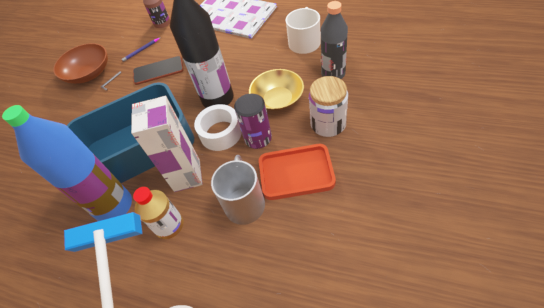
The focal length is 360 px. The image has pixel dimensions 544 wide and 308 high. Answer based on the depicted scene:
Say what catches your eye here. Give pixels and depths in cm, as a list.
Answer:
- mug (236, 186): 76.0 cm
- tray (296, 172): 77.9 cm
- bowl (278, 88): 93.1 cm
- can (253, 120): 74.7 cm

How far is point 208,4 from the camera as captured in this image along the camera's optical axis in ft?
3.901

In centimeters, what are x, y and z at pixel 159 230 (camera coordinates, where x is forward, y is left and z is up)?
(69.4, 21.9, -14.8)

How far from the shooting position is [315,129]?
32.33 inches

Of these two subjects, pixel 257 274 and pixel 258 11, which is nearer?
pixel 257 274

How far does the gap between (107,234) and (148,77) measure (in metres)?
0.672

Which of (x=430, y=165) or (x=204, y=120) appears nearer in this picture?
(x=430, y=165)

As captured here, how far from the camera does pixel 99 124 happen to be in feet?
2.885

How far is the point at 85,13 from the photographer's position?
1.280m

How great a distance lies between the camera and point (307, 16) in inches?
39.49

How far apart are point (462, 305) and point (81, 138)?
2.884 ft

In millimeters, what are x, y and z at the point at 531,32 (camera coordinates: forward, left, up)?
(935, -679, 318)

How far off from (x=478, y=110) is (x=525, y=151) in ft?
0.434

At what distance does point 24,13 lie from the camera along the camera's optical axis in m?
1.336

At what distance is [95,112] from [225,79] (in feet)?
1.048

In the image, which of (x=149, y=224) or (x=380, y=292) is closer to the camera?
(x=380, y=292)

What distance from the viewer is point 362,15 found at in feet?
3.502

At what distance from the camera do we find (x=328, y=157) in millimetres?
775
